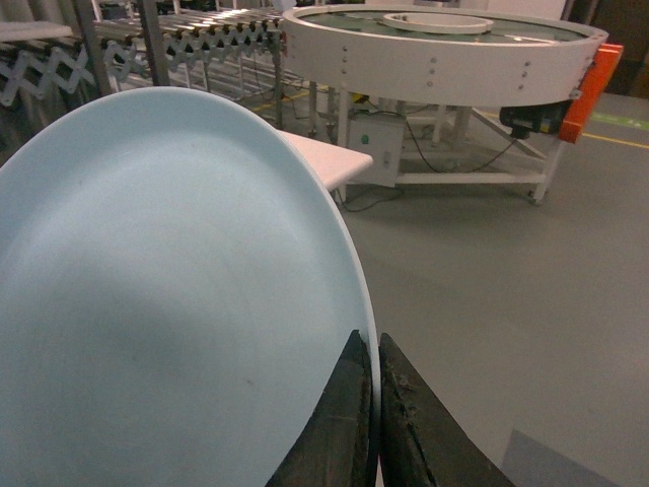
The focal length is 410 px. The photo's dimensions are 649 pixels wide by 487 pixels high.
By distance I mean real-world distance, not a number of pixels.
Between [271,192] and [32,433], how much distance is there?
114mm

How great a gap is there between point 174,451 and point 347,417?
0.252ft

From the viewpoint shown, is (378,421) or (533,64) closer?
(378,421)

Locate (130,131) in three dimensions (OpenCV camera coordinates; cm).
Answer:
(-7.0, -4.2, 14.2)

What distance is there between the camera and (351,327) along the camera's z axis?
10.8 cm

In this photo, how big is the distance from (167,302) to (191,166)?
46 millimetres

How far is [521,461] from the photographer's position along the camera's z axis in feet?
3.630

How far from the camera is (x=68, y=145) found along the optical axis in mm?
144

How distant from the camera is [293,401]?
0.105 metres

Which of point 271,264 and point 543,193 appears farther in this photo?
point 543,193

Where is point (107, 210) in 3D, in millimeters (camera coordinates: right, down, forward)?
(-81, -15, 148)

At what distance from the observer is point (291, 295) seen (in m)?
0.118

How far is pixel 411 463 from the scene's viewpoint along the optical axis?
0.217 feet

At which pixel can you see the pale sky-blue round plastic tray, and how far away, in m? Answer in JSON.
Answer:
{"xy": [173, 305], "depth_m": 0.132}

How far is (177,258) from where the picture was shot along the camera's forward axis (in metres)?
0.134

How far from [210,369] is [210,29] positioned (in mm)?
2402

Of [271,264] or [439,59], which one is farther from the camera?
[439,59]

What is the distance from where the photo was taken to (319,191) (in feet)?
0.341
